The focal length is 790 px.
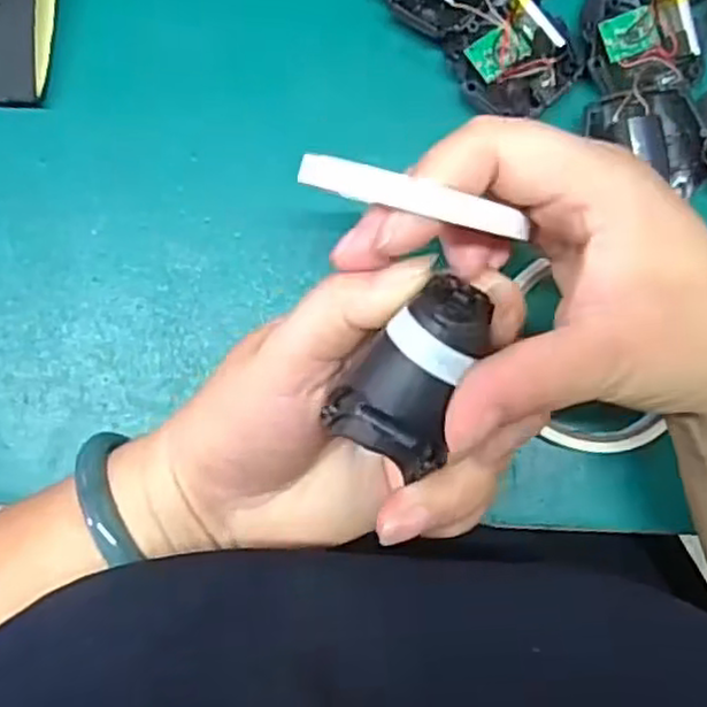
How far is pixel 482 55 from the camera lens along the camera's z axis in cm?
34.4

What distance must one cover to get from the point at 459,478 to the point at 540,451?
12.1cm

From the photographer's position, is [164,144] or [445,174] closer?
[445,174]

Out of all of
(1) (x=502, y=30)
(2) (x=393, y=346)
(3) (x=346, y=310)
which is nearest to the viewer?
(2) (x=393, y=346)

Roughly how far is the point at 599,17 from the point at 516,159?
0.18 m

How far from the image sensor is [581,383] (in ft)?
0.71

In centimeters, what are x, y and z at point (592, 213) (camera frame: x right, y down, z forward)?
(6.8, -4.0, 21.8)

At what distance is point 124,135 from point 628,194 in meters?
0.23

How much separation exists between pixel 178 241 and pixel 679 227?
0.21 meters

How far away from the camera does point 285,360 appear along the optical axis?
0.24m

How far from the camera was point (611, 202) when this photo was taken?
21.7 cm

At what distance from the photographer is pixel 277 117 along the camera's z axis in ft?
1.17

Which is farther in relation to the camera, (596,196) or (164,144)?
(164,144)

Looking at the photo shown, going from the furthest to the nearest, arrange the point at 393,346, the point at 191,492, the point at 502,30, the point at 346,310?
1. the point at 502,30
2. the point at 191,492
3. the point at 346,310
4. the point at 393,346

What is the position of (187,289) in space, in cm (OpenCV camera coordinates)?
(-7.1, -2.8, 34.7)

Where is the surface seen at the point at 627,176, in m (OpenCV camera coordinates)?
(0.078, -0.050, 0.217)

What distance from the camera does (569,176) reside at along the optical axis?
21.6 centimetres

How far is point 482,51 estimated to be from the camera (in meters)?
0.34

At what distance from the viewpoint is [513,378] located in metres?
0.21

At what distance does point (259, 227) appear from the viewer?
35.0 centimetres

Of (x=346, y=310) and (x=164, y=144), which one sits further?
(x=164, y=144)

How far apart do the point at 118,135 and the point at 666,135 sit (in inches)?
9.50

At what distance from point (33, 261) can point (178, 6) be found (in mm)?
132
